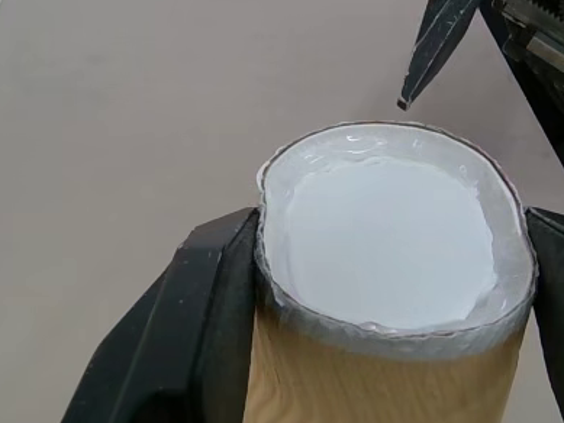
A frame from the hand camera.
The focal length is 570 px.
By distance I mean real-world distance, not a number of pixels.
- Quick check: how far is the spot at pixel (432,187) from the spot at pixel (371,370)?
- about 3.8 cm
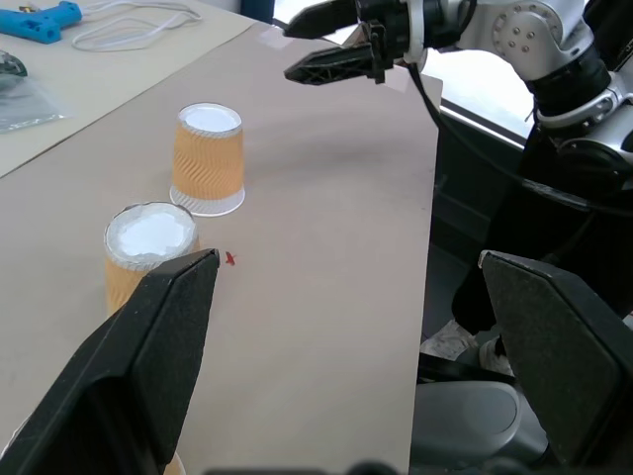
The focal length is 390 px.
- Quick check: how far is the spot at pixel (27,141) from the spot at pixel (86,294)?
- about 20.4 cm
